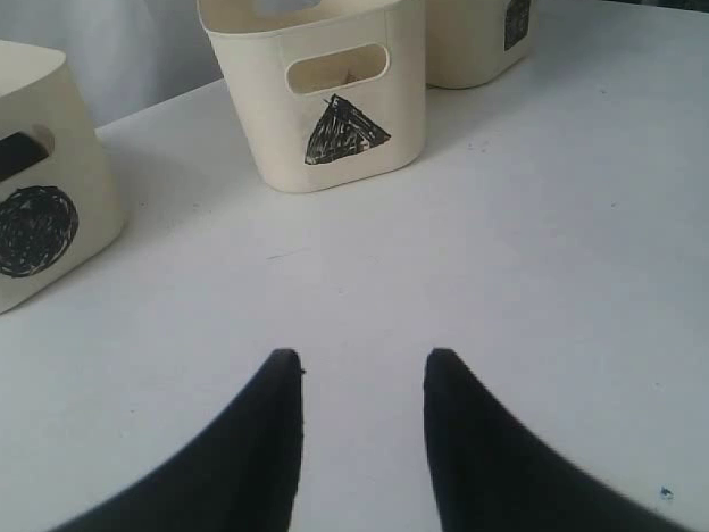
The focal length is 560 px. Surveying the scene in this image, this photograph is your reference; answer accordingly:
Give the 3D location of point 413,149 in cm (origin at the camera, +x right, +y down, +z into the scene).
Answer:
(5.2, -10.4, 49.5)

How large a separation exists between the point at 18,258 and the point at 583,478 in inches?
17.21

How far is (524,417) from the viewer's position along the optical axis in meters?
0.088

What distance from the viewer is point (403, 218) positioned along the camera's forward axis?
0.439m

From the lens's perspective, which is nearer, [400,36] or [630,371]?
[630,371]

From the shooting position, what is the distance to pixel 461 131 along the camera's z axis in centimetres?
54.2

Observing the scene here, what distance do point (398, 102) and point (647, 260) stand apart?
22.0cm

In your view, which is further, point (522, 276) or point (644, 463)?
point (522, 276)

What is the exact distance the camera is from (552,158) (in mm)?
474

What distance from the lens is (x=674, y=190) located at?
411 mm

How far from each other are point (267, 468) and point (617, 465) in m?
0.208

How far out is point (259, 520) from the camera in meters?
0.104

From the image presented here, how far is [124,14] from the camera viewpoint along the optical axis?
0.699m

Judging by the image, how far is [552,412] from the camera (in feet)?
0.933

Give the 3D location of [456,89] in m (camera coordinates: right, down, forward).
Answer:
(0.115, -0.199, 0.624)

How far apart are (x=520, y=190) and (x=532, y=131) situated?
0.104 m
